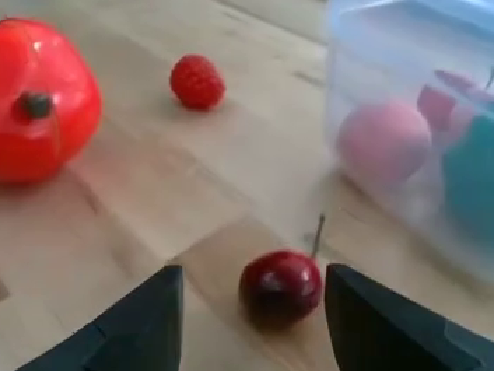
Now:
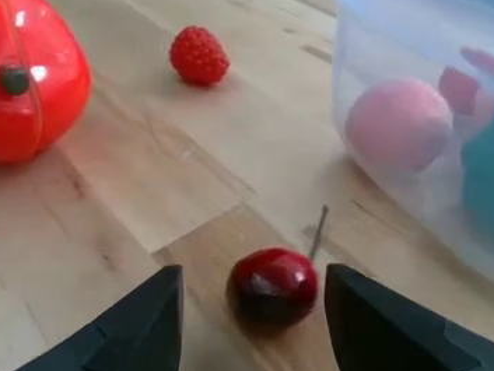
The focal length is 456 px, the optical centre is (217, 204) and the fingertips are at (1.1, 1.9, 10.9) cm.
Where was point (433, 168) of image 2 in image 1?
[416, 178]
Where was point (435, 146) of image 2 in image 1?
[418, 158]
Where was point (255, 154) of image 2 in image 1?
[254, 170]
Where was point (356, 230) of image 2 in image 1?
[350, 235]
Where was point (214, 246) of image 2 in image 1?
[223, 253]
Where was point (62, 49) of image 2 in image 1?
[76, 77]
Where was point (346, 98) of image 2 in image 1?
[336, 117]
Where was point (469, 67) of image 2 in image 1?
[444, 88]
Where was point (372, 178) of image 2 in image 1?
[363, 189]
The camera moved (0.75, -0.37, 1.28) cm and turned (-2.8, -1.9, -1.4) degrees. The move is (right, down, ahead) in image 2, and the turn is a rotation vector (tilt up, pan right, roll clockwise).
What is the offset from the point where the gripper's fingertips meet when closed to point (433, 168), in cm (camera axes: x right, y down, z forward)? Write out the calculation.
In image 1: (416, 178)
Lens distortion: small
Corrected for the turn = (416, 178) rotated by (2.8, 1.9, 1.4) degrees = (436, 160)
Parallax in y = 160 - 168 = -8 px, too small to triangulate
Depth by eye: about 12.8 cm
Right of the camera = (x - centre x) * depth / focal length = (433 - 217) * 12.8 / 456 = 6.1 cm
Down from the camera = (y - centre y) * depth / focal length = (168 - 204) * 12.8 / 456 = -1.0 cm
Offset = (right, down, depth) - fingertips = (6.1, -1.0, 12.8) - (1.1, 1.9, 10.9) = (5.0, -2.9, 1.9) cm
Between the fingers? no
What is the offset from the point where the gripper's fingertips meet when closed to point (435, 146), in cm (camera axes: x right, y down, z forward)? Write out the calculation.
In image 1: (418, 158)
Lens distortion: small
Corrected for the turn = (418, 158) rotated by (2.8, 1.9, 1.4) degrees = (439, 140)
Parallax in y = 140 - 146 = -6 px, too small to triangulate
Depth by eye: about 12.3 cm
Right of the camera = (x - centre x) * depth / focal length = (435 - 217) * 12.3 / 456 = 5.9 cm
Down from the camera = (y - centre y) * depth / focal length = (146 - 204) * 12.3 / 456 = -1.6 cm
Offset = (right, down, depth) - fingertips = (5.9, -1.6, 12.3) - (1.1, 1.9, 10.9) = (4.8, -3.5, 1.4) cm
Between the fingers? no
